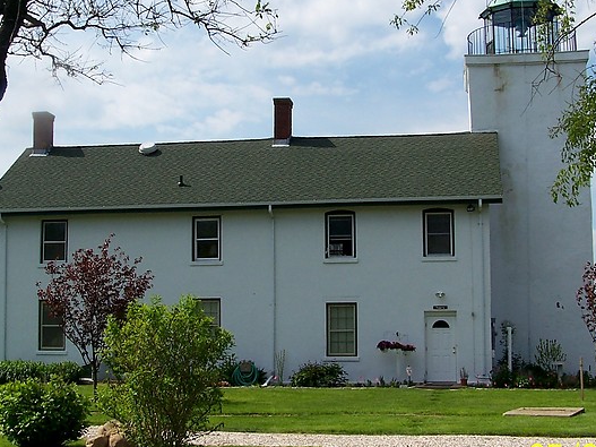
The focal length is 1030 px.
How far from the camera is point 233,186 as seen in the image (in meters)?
32.1

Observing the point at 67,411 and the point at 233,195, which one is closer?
the point at 67,411

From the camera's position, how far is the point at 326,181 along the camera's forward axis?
3154 centimetres

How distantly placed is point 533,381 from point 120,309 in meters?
12.0

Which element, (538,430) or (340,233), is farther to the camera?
(340,233)

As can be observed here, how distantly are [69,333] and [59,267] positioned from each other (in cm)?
710

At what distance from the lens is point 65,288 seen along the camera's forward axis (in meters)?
24.4

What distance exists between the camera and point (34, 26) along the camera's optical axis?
1022 centimetres

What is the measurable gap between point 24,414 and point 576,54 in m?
22.4

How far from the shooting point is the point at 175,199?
31.6 m

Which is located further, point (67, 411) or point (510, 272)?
point (510, 272)

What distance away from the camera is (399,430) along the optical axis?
701 inches

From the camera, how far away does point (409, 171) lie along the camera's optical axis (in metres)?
31.6

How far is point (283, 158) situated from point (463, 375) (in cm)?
912

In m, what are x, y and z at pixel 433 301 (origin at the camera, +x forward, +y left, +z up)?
(30.07, -3.95, -2.27)

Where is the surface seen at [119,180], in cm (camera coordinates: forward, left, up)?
(3337, 577, 139)

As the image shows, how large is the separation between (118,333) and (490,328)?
1949 centimetres

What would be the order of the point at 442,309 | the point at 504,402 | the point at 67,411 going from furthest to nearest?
1. the point at 442,309
2. the point at 504,402
3. the point at 67,411

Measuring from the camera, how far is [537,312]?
31.8 meters

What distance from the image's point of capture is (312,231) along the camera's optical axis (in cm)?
3102

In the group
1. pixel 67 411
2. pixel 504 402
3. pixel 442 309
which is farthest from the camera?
pixel 442 309

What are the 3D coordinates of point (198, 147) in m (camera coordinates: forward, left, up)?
(35.29, 3.40, 2.59)

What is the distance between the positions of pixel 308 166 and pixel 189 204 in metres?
4.03
